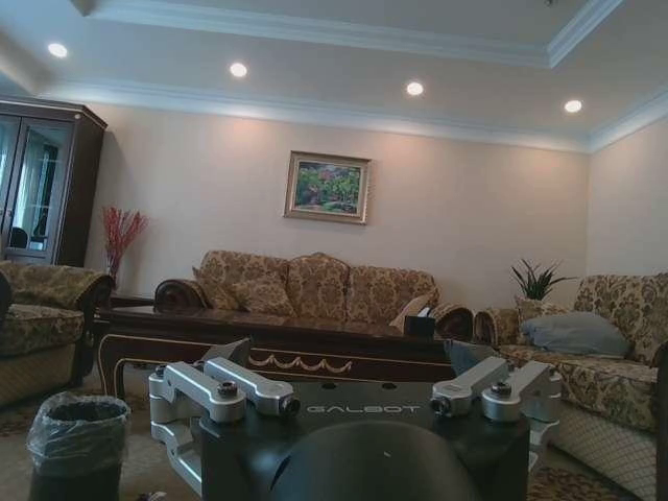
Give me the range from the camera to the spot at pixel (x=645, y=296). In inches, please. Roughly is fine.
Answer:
Looks like 88 inches.
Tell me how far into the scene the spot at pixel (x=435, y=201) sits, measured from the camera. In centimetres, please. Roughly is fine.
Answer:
It's 394 centimetres away.
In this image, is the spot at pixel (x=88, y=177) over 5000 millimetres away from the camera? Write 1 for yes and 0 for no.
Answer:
0
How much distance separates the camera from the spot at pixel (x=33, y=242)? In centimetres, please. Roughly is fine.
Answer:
I'd estimate 340 centimetres.
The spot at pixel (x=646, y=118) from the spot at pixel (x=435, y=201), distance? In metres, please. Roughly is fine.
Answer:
I get 1.84 metres.
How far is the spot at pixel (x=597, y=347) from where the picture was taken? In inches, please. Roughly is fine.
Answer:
Maybe 84 inches.
